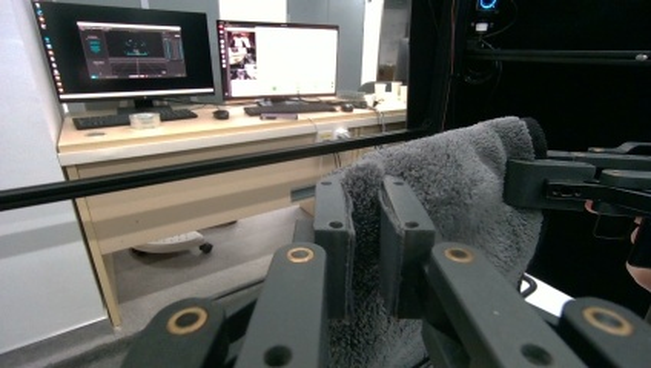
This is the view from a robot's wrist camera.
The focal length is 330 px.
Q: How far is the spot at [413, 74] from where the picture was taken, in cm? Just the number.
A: 134.9
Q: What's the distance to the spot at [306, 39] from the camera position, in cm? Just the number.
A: 166.8
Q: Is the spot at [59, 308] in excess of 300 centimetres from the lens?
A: nope
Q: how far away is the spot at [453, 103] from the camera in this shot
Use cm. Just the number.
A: 143.1
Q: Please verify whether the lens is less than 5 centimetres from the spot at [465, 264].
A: nope
